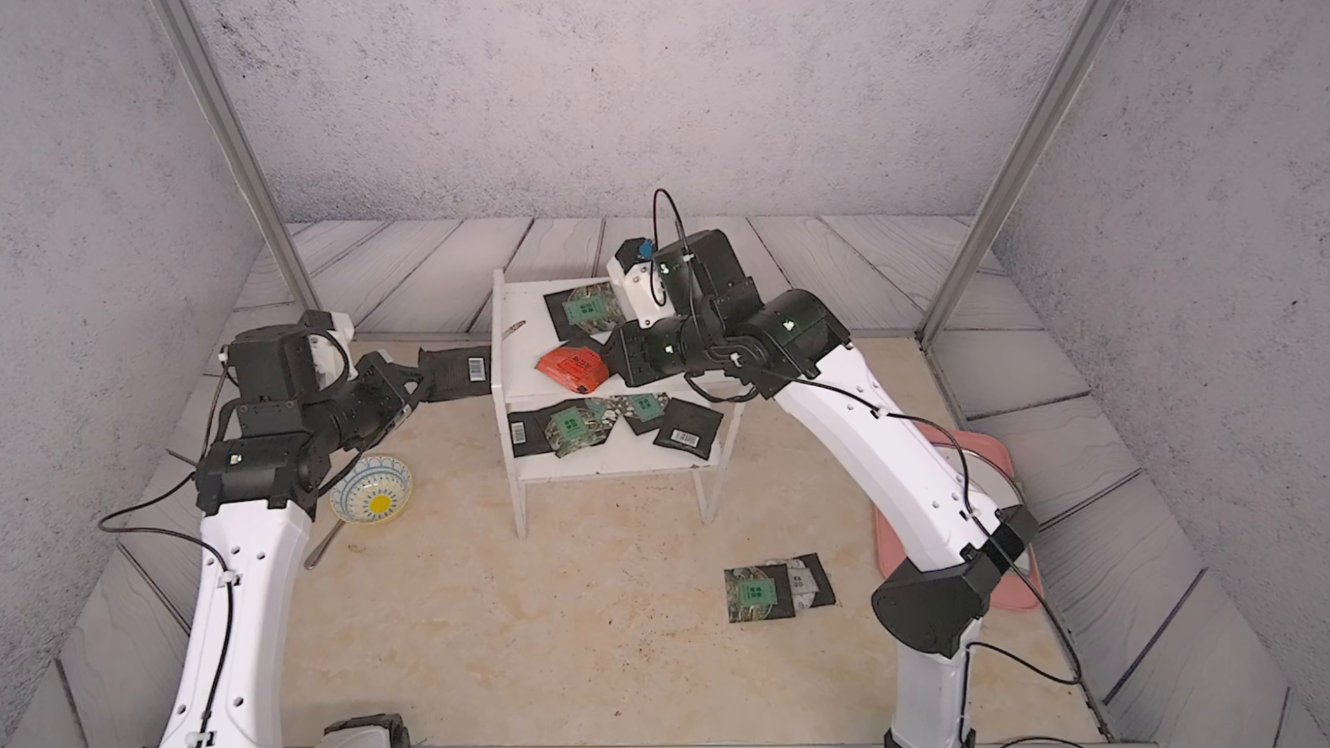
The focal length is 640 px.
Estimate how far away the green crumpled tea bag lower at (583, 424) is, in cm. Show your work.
Opposite edges: (546, 438), (620, 409)
Physical span: about 11.4 cm
Span in the image = sqrt((620 - 546)^2 + (438 - 409)^2) = 79 px
Distance = focal length * physical span / span in the image = 640 * 11.4 / 79 = 92.4 cm
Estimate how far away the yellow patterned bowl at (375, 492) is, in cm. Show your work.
Opposite edges: (347, 520), (403, 465)
Physical span: about 11.6 cm
Span in the image = sqrt((403 - 347)^2 + (520 - 465)^2) = 78 px
Distance = focal length * physical span / span in the image = 640 * 11.6 / 78 = 95.2 cm
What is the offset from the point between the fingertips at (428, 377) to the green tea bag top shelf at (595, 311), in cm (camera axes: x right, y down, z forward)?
19.0, -8.3, 6.9
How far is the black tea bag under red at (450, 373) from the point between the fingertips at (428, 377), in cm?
2.5
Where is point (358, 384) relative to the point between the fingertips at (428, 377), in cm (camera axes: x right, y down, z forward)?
-4.4, 0.7, -9.9
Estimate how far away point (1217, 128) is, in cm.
69.2
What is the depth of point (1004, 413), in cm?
106.3
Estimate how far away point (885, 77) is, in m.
0.911
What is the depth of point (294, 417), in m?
0.529
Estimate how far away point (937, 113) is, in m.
0.950
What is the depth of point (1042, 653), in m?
0.857
